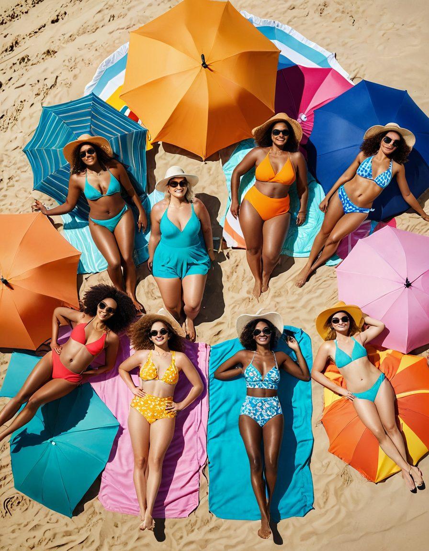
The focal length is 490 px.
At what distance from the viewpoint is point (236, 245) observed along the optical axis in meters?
7.08

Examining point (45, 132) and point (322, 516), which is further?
point (45, 132)

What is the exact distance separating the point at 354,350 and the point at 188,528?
9.96ft

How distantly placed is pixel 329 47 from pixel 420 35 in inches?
54.9

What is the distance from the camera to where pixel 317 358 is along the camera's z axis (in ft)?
20.4

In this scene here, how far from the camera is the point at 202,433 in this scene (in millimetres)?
6371

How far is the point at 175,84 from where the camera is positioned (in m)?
6.68

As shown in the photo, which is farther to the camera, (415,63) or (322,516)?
(415,63)

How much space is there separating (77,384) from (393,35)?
7.05 m

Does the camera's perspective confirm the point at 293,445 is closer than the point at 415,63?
Yes

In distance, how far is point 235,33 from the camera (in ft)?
22.3

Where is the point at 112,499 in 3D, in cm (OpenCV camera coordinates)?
(-129, 284, 621)

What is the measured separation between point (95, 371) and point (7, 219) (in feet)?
7.81

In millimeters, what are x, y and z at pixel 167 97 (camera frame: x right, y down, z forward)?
(-652, -2466, 6773)

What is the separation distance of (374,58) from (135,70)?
372 centimetres

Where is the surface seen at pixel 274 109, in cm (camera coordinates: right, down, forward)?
(85, -237, 700)

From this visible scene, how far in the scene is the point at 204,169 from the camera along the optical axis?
7520 millimetres

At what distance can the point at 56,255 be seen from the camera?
6.50 meters

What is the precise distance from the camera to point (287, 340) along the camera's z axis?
634 centimetres

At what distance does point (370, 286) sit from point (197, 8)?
4.55 meters

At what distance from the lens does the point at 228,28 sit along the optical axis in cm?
678
